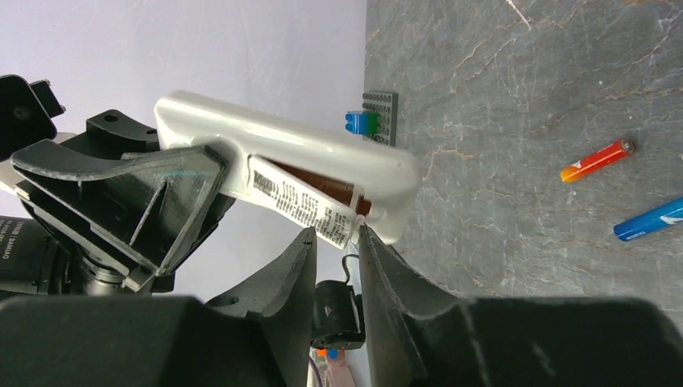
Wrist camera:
Let me know the depth of the spot at (274, 27). [inches]
=> 24.9 inches
So how far away from us is the spot at (290, 56) in this picture in inches?
=> 25.7 inches
what depth is the spot at (483, 109) at
[inches]
=> 12.4 inches
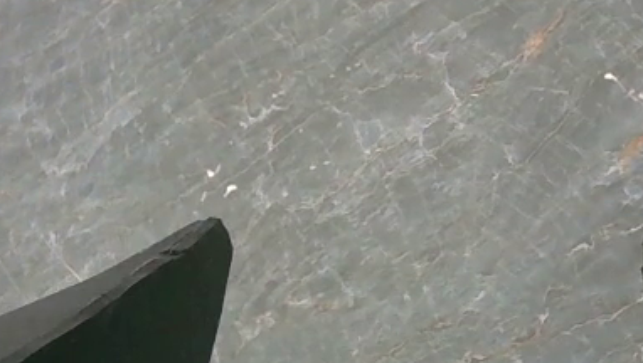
Let me know the depth of the spot at (260, 89). [inches]
=> 21.8 inches
So how far away from us is the spot at (426, 227) in this picture in inches?
=> 17.2 inches
what depth is the spot at (606, 103) at
[inches]
=> 16.1 inches
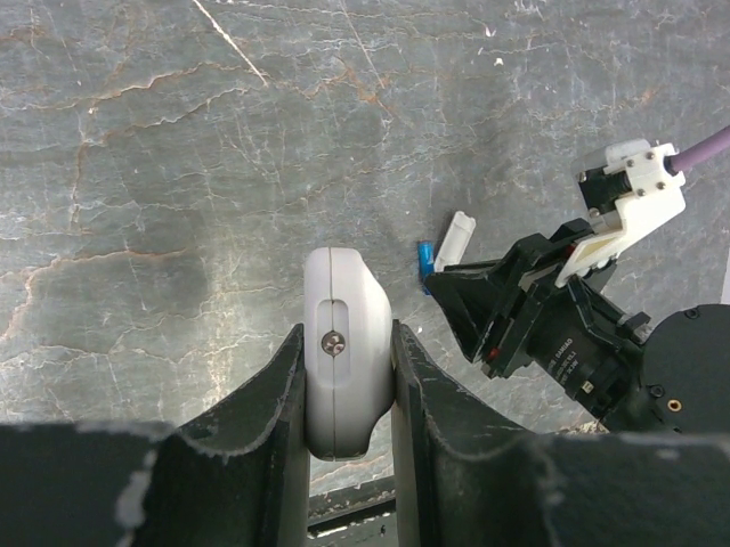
Let me know the depth of the spot at (472, 48). [inches]
=> 15.4 inches
So how far away from us is the spot at (329, 207) in this picture in inches?
=> 13.4 inches
what depth is the spot at (497, 178) at
[inches]
=> 16.8 inches
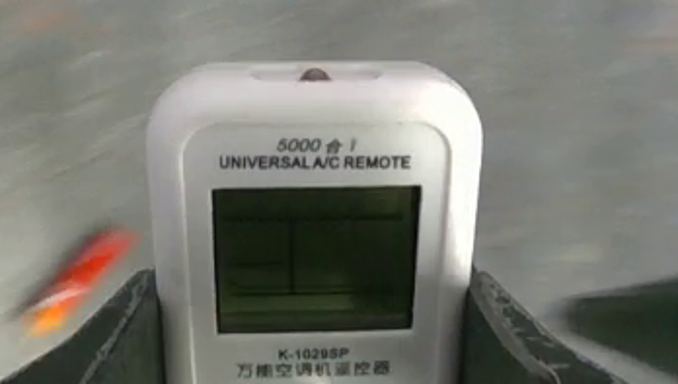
Let me know the depth of the spot at (647, 102). [inches]
=> 21.2 inches
So how far away from us is the spot at (657, 293) in this picture in inches?
=> 11.4 inches
what depth is the spot at (421, 176) at
[inches]
=> 4.8 inches
